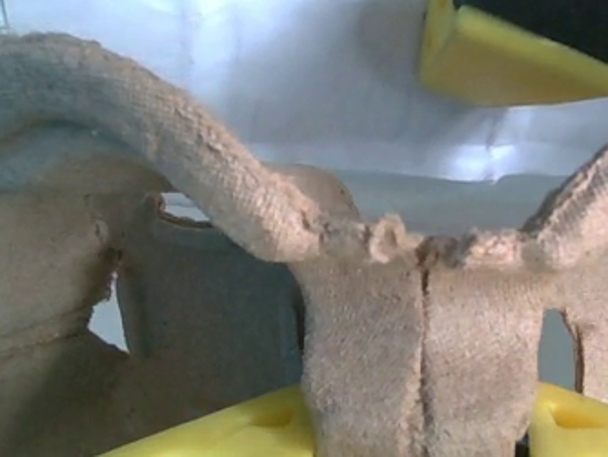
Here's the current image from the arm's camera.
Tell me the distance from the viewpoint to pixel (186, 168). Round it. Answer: roughly 7cm
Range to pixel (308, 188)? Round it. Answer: roughly 7cm
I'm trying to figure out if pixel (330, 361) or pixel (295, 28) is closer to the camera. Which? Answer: pixel (330, 361)
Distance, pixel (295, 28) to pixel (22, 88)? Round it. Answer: roughly 7cm
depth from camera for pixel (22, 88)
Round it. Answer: roughly 7cm
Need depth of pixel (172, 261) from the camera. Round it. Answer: roughly 11cm
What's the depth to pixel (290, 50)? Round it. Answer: roughly 14cm
